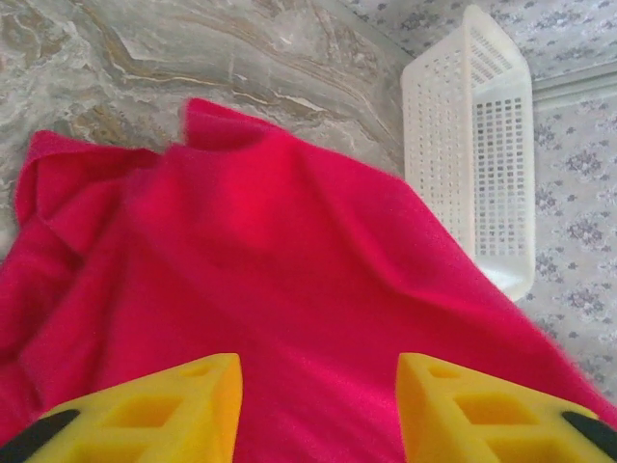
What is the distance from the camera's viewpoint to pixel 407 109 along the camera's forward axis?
48.9 centimetres

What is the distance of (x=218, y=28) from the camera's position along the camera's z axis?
0.30m

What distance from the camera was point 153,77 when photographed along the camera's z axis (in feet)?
0.85

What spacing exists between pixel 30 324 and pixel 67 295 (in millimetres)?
23

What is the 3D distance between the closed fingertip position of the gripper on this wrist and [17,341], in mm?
177

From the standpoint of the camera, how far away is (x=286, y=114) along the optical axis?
0.35 meters

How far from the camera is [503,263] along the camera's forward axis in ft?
1.96

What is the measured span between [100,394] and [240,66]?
29.8cm

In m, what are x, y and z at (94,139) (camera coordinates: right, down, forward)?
(-0.136, -0.058, 0.233)

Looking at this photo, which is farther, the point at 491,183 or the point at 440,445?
the point at 491,183

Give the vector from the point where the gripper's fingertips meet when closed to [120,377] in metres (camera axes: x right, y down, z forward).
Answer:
(-0.097, 0.037, 0.094)

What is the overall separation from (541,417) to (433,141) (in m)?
0.42

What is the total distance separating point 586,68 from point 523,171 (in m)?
0.20

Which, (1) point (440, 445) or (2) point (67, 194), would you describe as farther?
(2) point (67, 194)

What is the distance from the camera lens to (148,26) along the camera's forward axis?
258 millimetres

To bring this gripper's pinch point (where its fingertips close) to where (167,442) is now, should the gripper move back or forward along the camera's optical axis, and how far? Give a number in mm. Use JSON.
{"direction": "back", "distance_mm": 37}

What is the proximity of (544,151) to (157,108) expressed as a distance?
26.05 inches

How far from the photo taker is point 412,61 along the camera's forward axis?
0.52m

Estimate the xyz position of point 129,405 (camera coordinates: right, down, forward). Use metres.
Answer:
(-0.034, 0.032, 0.069)

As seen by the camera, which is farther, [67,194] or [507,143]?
[507,143]

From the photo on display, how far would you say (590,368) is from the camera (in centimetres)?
61.2

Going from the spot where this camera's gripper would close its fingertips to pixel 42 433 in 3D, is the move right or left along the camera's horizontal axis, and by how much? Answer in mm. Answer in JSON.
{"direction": "left", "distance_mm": 43}

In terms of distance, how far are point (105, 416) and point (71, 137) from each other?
0.21 m

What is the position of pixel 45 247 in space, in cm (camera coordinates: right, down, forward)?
(-14.4, 0.8, 20.1)

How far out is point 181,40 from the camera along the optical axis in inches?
10.84

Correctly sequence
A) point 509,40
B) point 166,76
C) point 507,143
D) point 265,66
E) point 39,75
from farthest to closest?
1. point 507,143
2. point 509,40
3. point 265,66
4. point 166,76
5. point 39,75

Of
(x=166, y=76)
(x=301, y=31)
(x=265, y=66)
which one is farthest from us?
(x=301, y=31)
